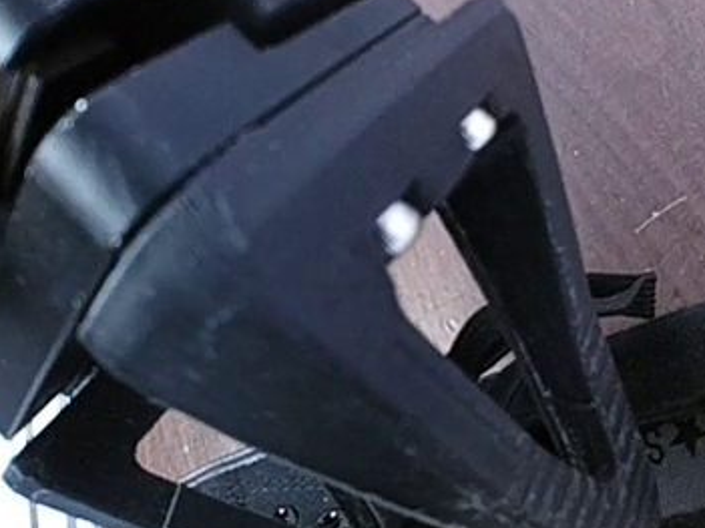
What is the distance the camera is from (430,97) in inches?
2.53

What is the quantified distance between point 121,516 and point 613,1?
0.734 feet

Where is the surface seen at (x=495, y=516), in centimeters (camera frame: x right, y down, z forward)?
(1.5, 2.7, 6.8)

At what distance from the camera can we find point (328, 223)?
0.170 feet

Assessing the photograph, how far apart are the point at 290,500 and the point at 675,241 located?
0.129 m

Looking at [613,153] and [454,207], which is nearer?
[454,207]

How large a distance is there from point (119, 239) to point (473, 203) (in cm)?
5.3

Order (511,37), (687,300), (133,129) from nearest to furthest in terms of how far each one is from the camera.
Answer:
(133,129), (511,37), (687,300)

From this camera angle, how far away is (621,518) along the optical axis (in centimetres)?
8.4

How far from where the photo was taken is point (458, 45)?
69 mm

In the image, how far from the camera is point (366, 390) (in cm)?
5.4

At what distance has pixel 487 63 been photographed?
74 mm

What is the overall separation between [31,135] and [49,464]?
0.223ft

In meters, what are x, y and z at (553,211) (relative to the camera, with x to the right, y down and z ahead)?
(0.025, -0.007, 0.084)

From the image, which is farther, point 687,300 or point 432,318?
point 432,318

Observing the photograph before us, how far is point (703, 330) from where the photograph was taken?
12.8 cm

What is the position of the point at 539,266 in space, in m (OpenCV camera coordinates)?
(0.024, 0.000, 0.086)

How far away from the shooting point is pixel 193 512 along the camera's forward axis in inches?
4.47

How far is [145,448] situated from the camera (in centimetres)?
25.9

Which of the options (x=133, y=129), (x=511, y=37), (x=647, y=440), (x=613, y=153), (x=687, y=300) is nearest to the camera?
(x=133, y=129)

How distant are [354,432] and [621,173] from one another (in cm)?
16.6

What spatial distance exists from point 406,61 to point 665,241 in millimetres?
144

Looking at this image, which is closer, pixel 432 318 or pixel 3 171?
pixel 3 171
